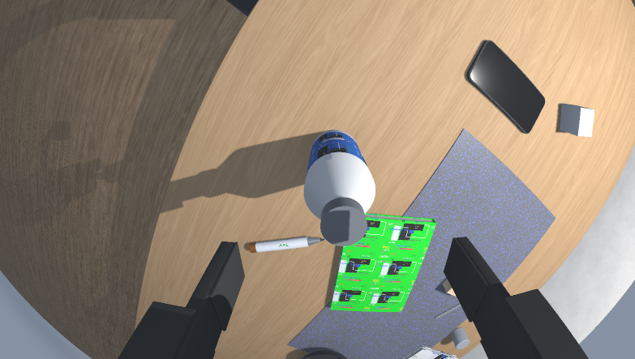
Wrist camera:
What's the distance from my viewpoint to the bottle at <337, 186>?
approx. 18.6 centimetres
What's the distance from my viewpoint to the phone at <506, 86>?
approx. 28.0 centimetres
What's the distance from my viewpoint to the hex key at <448, 311>?
approx. 43.1 centimetres
